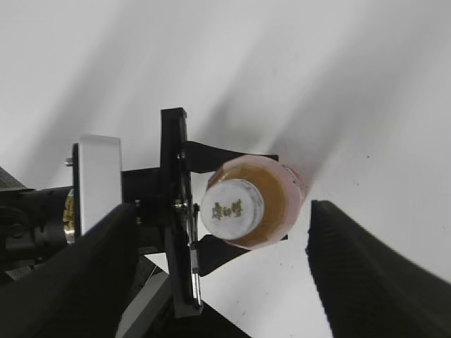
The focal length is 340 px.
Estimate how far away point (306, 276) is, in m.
0.372
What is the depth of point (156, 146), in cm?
42.5
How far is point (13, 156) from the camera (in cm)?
48.3
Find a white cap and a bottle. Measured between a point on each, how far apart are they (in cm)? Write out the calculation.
White cap: pixel (232, 208), depth ≈ 16.5 cm
Bottle: pixel (254, 197), depth ≈ 16.7 cm
Difference in the image plane ≈ 1.2 cm
Depth difference = 16.7 − 16.5 = 0.2 cm
Straight-line distance = √(difference in the image plane² + depth difference²) = √(1.2² + 0.2²) = 1.2 cm
